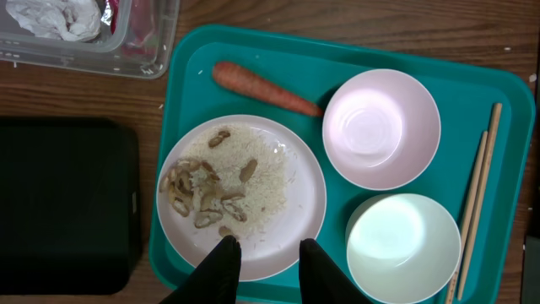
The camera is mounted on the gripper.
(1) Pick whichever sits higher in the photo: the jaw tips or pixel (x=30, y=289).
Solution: the jaw tips
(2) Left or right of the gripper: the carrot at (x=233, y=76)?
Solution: left
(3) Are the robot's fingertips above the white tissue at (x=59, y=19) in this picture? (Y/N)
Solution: N
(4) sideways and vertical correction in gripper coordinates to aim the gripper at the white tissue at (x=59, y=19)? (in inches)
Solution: 8.0 in to the left / 2.8 in up
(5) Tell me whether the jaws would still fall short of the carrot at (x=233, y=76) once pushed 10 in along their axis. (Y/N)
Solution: N
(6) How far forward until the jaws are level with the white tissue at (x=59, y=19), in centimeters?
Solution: ~21.9 cm
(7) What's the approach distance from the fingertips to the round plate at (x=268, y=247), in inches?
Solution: ~6.7 in
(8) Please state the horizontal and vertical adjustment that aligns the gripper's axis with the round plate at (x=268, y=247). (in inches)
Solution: 0.1 in to the left / 6.7 in down
